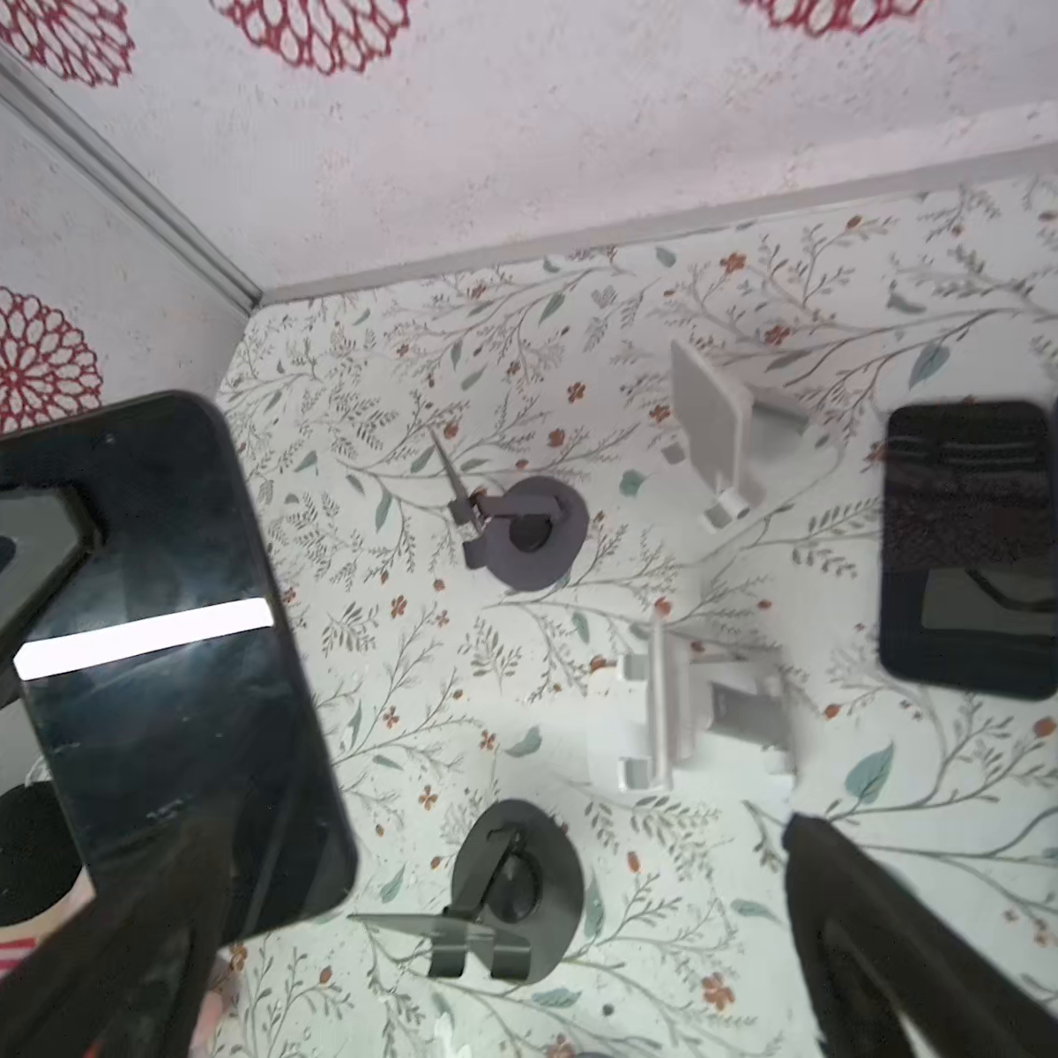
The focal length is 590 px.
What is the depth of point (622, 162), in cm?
49.9
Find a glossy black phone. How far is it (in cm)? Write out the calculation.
Location: (968, 614)
Endpoints: (970, 403), (970, 688)
Apparent size = 688 - 403 = 285 px
Actual size: about 14.4 cm
Distance = focal length * actual size / apparent size = 590 * 14.4 / 285 = 29.8 cm
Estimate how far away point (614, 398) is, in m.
0.448
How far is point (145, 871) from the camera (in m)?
0.079
